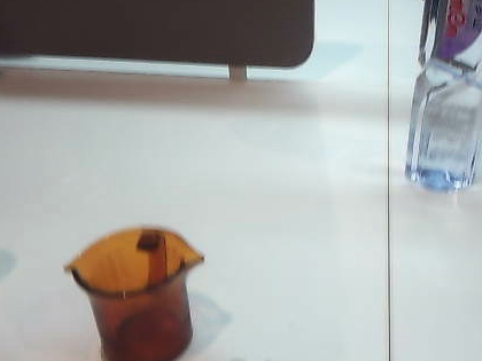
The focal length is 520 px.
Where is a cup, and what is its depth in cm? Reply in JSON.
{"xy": [132, 273], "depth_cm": 30.5}
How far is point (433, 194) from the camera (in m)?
0.450
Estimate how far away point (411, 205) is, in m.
0.434
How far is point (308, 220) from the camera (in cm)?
41.5
